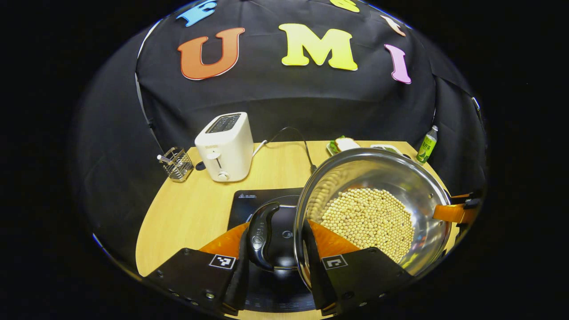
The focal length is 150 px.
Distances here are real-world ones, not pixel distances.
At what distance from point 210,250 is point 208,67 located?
0.63m

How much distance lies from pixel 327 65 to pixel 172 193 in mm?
771

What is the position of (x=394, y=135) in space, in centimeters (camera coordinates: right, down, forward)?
(68.1, -19.2, 65.6)

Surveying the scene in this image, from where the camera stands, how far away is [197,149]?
1.011 feet

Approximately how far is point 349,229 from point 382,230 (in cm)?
5.8

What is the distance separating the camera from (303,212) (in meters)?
0.13

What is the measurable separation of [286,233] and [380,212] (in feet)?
0.53

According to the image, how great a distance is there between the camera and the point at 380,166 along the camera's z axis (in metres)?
0.20

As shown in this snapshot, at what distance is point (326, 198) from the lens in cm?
19.8

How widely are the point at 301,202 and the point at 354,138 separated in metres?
0.65

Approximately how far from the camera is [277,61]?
0.41 m

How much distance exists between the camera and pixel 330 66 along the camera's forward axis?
0.43 meters

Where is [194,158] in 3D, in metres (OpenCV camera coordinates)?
(-0.350, -0.020, 0.484)

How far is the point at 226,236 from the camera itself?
0.341ft

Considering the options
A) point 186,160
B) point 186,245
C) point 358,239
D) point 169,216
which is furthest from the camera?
point 186,160

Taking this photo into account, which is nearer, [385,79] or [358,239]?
[358,239]

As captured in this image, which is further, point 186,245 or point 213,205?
point 213,205

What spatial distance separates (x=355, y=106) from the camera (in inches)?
21.46

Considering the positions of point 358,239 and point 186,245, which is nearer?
point 358,239

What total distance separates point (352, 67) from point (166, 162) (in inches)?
31.75

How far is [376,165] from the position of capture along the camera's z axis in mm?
199

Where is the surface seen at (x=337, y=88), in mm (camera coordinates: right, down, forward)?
(227, -359, 493)

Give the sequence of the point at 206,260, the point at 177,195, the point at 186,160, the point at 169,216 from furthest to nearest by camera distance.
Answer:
1. the point at 186,160
2. the point at 177,195
3. the point at 169,216
4. the point at 206,260
